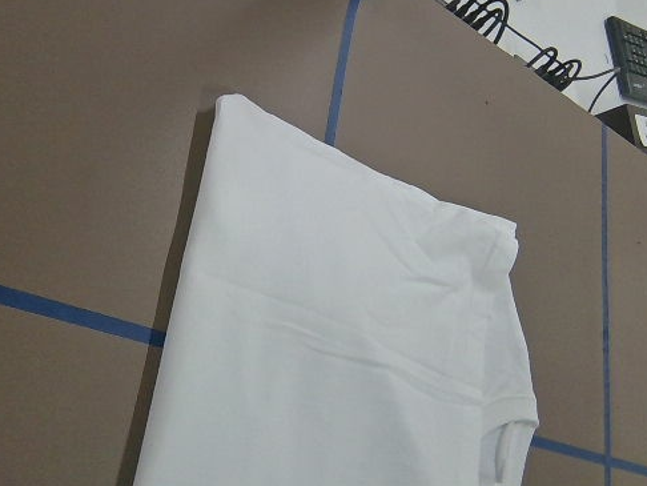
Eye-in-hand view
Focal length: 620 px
| depth offset the spot at x=364, y=155 relative to the spot at x=53, y=236 | 0.172 m |
| true distance the spot at x=53, y=236 to the spot at x=152, y=369 | 0.100 m |
| distance camera to the spot at x=25, y=209 | 0.348 m |
| distance camera to the spot at x=92, y=482 | 0.343 m |
| nearer the camera, the spot at x=229, y=289 or the spot at x=55, y=476 | The spot at x=55, y=476 |
| the spot at x=152, y=369 distance from viewpoint | 0.377 m |
